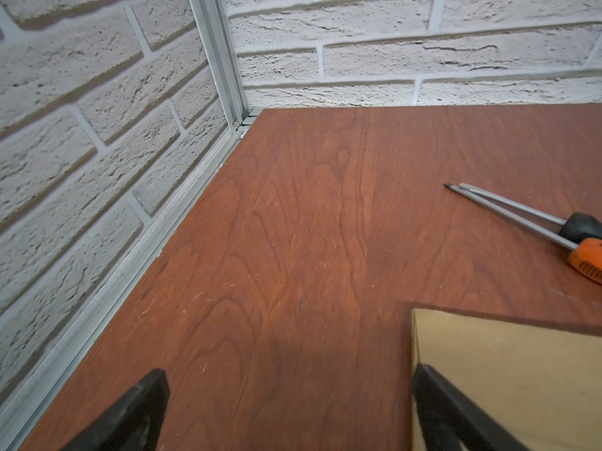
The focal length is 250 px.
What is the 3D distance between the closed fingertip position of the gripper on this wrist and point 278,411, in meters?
0.070

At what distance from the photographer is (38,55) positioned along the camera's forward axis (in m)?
0.176

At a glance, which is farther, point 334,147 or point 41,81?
point 334,147

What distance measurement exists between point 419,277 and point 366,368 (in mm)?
76

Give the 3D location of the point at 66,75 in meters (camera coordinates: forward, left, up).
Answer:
(0.194, 0.182, 0.109)

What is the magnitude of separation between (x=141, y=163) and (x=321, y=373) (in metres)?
0.259

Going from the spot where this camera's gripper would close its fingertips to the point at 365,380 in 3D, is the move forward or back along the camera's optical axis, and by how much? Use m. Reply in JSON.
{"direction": "forward", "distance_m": 0.056}

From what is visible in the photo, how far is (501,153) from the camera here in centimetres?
27.6

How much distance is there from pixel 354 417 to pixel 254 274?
4.66 inches

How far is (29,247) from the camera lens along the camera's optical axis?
0.178 m

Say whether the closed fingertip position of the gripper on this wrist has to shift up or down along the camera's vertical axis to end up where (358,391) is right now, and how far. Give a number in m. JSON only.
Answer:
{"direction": "down", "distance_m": 0.037}

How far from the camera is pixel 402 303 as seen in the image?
0.178m

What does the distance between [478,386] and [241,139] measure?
14.19 inches

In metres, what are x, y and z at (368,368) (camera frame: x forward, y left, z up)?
(0.153, -0.041, -0.082)

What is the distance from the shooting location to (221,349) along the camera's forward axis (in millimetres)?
174

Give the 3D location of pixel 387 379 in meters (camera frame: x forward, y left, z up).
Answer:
(0.148, -0.050, -0.085)

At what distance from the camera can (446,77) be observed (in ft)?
1.215

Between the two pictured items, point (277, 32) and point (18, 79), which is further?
point (277, 32)

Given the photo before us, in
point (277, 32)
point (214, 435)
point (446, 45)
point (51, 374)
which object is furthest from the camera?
point (277, 32)

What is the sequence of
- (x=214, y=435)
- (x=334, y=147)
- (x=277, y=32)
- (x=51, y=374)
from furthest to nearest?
(x=277, y=32)
(x=334, y=147)
(x=51, y=374)
(x=214, y=435)

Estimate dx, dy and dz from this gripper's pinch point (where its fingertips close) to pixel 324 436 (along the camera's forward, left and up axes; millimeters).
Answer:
(40, -16, -53)

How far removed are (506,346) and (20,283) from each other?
32.0cm

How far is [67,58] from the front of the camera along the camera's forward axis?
19.4cm

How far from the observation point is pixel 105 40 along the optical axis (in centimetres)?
22.2

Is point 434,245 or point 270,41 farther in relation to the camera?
point 270,41

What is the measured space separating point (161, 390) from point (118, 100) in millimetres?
253

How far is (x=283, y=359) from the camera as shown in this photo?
16.3 centimetres
